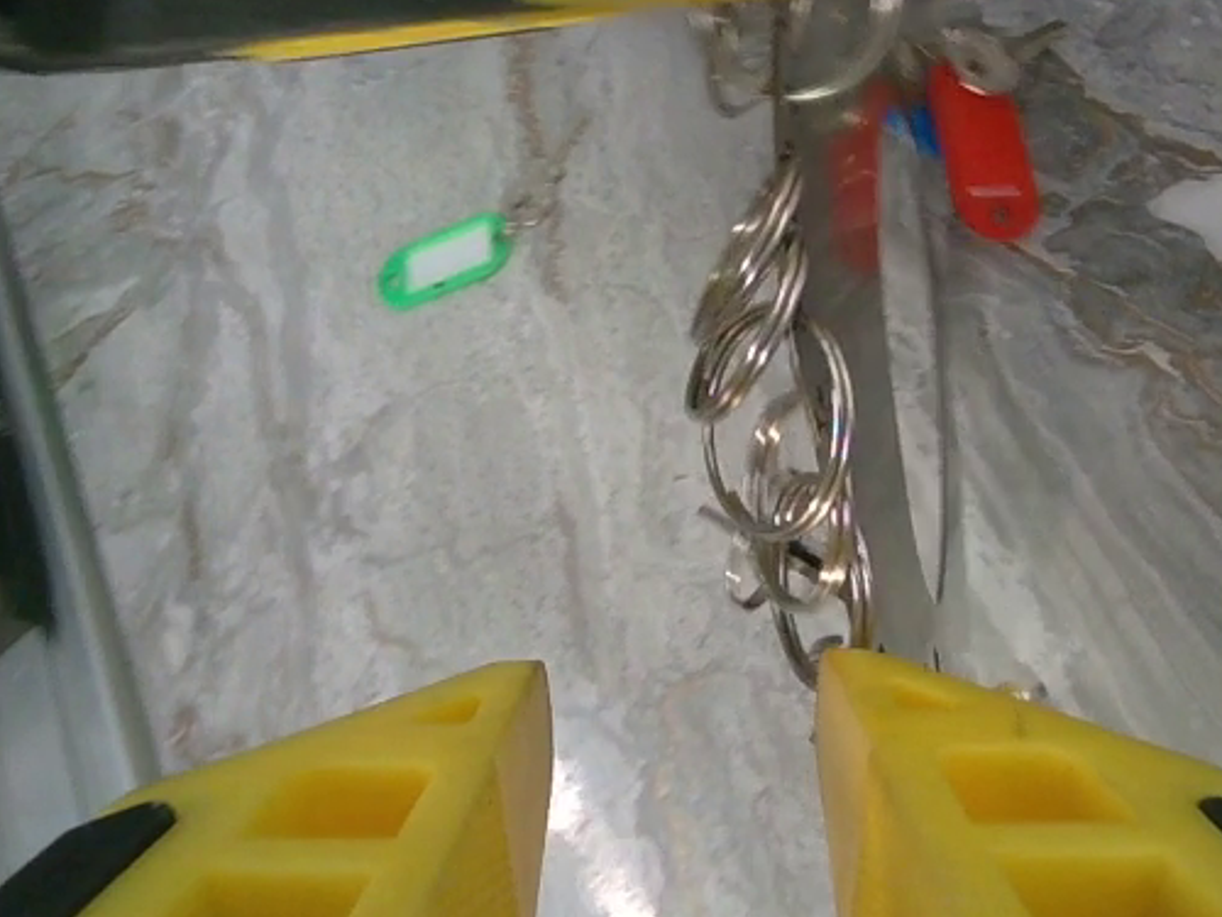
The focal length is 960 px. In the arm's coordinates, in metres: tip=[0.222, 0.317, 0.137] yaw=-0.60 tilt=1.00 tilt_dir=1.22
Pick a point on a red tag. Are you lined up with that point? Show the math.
Red tag: pixel (995, 194)
Spot straight below the gripper: (903, 788)
Offset right in the picture ≈ 0.041 m
Offset up in the picture ≈ 0.121 m
Picture right, in the arm's axes = (cos(yaw), sin(yaw)) = (cos(-0.60), sin(-0.60)) = (0.825, -0.565)
Picture up, in the arm's axes = (-sin(yaw), cos(yaw)) = (0.565, 0.825)
Move = offset right × picture right + offset up × picture up = 0.041 × (0.825, -0.565) + 0.121 × (0.565, 0.825) = (0.102, 0.077) m
New position = tip + move = (0.222, 0.317) + (0.102, 0.077) = (0.324, 0.394) m
Length of the move = √(0.102² + 0.077²) = 0.128 m
Lined up (within 0.02 m)? 0.128 ≥ 0.02, so no
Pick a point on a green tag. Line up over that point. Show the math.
Green tag: pixel (441, 265)
Spot straight below the gripper: (903, 788)
Offset right in the picture ≈ -0.120 m
Offset up in the picture ≈ 0.153 m
Picture right, in the arm's axes = (cos(yaw), sin(yaw)) = (cos(-0.60), sin(-0.60)) = (0.825, -0.565)
Picture up, in the arm's axes = (-sin(yaw), cos(yaw)) = (0.565, 0.825)
Move = offset right × picture right + offset up × picture up = -0.120 × (0.825, -0.565) + 0.153 × (0.565, 0.825) = (-0.013, 0.194) m
New position = tip + move = (0.222, 0.317) + (-0.013, 0.194) = (0.209, 0.511) m
Length of the move = √((-0.013)² + 0.194²) = 0.194 m
Lined up already (within 0.02 m)? 0.194 ≥ 0.02, so no
